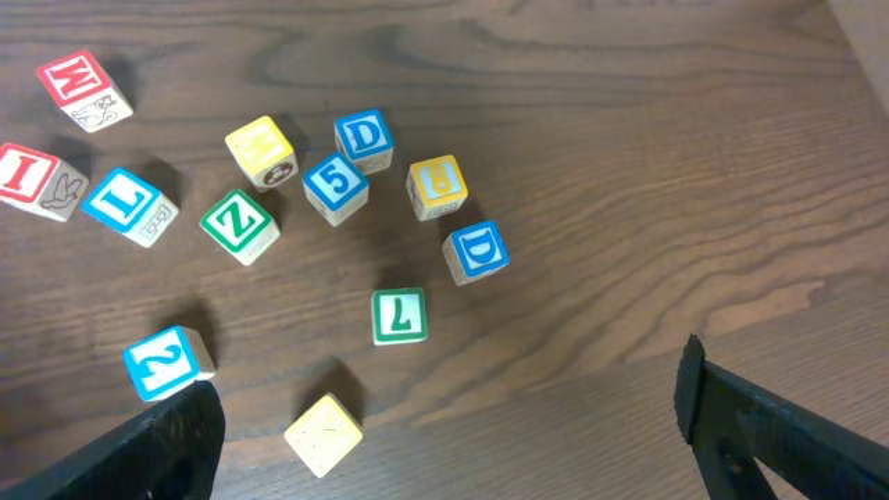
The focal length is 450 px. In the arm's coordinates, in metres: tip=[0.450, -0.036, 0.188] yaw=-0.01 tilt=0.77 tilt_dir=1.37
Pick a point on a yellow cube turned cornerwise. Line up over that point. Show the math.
Yellow cube turned cornerwise: pixel (322, 436)
Spot straight below the gripper: (382, 402)
Error right in the image ≈ -0.033 m
Error up in the image ≈ -0.017 m
Image right, in the arm's axes = (cos(yaw), sin(yaw)) = (cos(-0.01), sin(-0.01)) = (1.000, -0.010)
Image up, in the arm's axes = (-sin(yaw), cos(yaw)) = (0.010, 1.000)
Move = error right × image right + error up × image up = -0.033 × (1.000, -0.010) + (-0.017) × (0.010, 1.000) = (-0.033, -0.017) m
Target = tip + move = (0.450, -0.036) + (-0.033, -0.017) = (0.417, -0.053) m
Length of the move = √((-0.033)² + (-0.017)²) = 0.037 m
Lined up already (within 0.02 m)? 0.037 ≥ 0.02, so no
